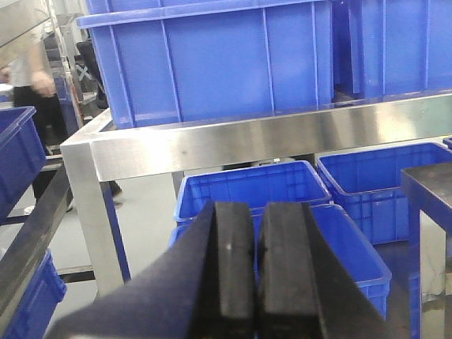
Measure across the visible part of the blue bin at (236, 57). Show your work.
Actual size ~ 32.1 cm
Opposite edges: (102, 73), (331, 47)
Size in the image = sqrt((331 - 102)**2 + (73 - 47)**2) = 230 px
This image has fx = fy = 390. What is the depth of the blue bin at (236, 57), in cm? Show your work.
Depth = focal length * actual size / size in the image = 390 * 32.1 / 230 = 54.4 cm
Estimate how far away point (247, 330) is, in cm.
8.0
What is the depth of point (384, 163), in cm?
134.8
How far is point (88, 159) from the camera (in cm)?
51.3
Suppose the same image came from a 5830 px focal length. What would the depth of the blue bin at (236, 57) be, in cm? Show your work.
Depth = focal length * actual size / size in the image = 5830 * 32.1 / 230 = 813.7 cm
